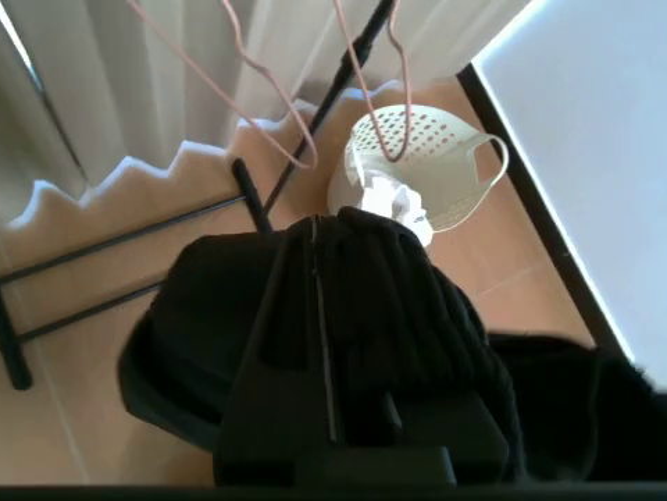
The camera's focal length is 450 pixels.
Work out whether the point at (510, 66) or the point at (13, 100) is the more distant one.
point at (510, 66)
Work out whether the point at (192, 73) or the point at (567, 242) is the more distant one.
point at (567, 242)
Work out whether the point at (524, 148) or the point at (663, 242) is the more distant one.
point at (524, 148)
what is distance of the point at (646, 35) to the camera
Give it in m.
1.24
